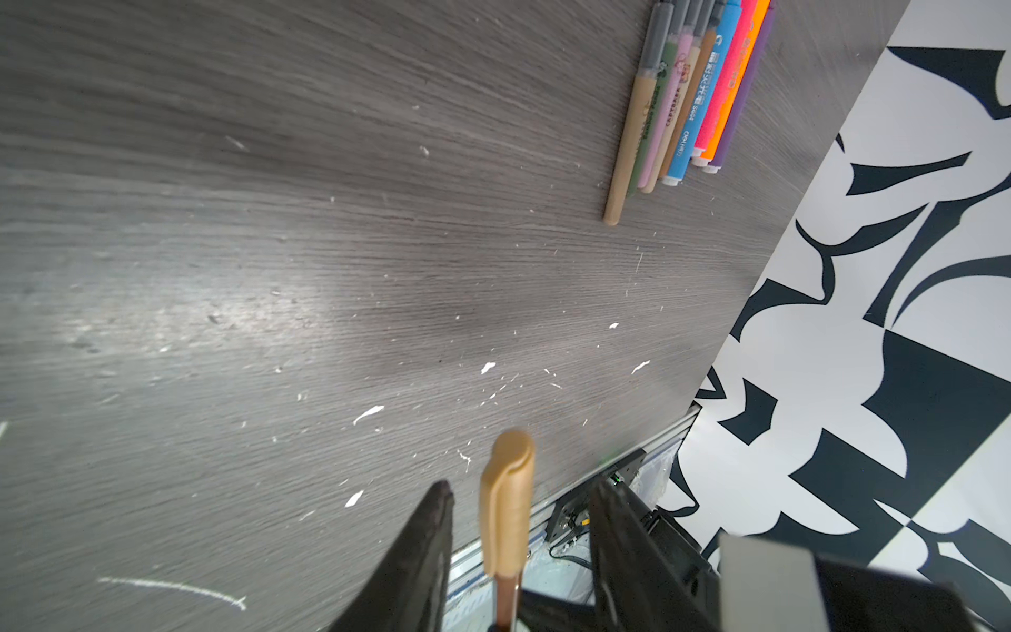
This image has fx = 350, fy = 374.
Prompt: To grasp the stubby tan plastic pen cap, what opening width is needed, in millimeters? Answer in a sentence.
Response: A gripper closing on the stubby tan plastic pen cap needs an opening of about 15 millimeters.

